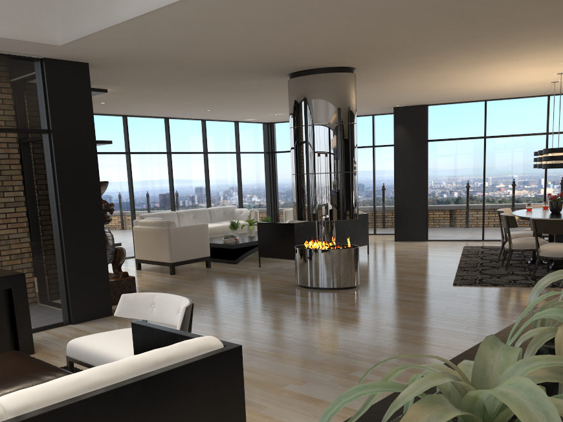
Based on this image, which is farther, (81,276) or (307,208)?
(307,208)

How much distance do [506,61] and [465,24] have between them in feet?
7.34

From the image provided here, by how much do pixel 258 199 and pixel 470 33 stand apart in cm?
873

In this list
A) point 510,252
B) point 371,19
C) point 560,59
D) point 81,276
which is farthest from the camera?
point 510,252

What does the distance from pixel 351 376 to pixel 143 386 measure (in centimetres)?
232

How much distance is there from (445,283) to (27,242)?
5.05 metres

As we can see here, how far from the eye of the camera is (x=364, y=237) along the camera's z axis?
33.5 feet

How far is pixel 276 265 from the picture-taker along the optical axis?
31.1 ft

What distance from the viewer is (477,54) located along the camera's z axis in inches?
265

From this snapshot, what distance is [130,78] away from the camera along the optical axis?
23.8 feet

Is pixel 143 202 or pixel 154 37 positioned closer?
pixel 154 37

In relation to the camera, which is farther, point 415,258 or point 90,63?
point 415,258

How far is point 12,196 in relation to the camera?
5.68 m

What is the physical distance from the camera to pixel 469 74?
26.8 ft

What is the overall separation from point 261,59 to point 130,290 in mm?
3192

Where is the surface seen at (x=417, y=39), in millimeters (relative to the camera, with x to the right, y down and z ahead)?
(1329, -1665, 5839)

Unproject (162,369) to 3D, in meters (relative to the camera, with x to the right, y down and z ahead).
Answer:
(-0.48, 0.63, 2.22)

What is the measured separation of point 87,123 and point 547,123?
8.52 m

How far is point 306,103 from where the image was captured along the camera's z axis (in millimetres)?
7230

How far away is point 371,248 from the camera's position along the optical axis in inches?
439

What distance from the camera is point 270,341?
16.8ft

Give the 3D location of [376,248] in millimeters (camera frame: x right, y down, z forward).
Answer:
(1859, 728, 11127)

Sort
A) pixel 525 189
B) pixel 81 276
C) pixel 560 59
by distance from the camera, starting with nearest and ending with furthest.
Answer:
pixel 81 276, pixel 560 59, pixel 525 189
